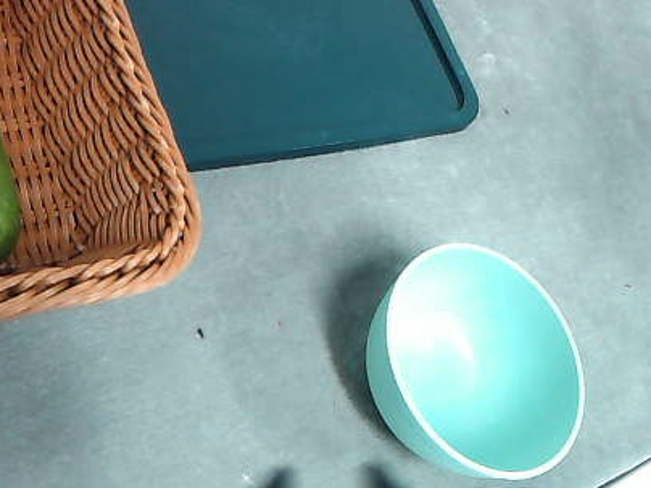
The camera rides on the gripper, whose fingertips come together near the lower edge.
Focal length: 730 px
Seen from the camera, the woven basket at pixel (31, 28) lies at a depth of 34.4 cm.
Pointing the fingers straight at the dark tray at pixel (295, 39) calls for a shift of 2.3 cm to the left and 6.9 cm up.
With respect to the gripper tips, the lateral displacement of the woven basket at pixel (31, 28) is 14.1 cm to the left.
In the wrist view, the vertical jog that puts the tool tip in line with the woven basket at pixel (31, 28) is 7.4 cm up.
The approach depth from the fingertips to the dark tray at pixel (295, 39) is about 37.2 cm.
